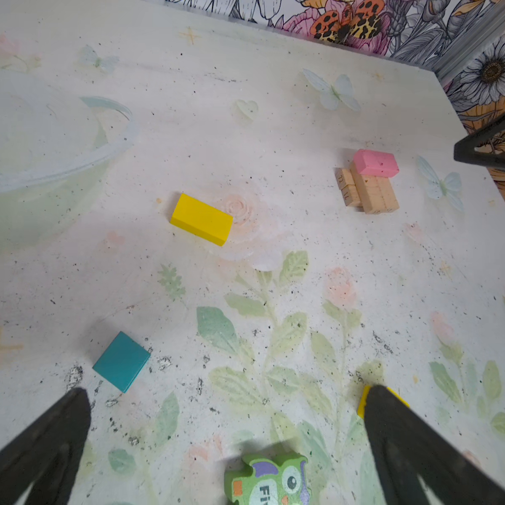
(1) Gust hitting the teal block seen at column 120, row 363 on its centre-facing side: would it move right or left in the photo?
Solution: Left
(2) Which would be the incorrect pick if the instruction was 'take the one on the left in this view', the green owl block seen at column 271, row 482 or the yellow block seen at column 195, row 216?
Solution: The green owl block
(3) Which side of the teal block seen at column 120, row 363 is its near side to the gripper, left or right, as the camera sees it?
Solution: Right
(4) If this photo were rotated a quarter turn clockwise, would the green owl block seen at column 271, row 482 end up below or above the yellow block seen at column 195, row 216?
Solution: Below
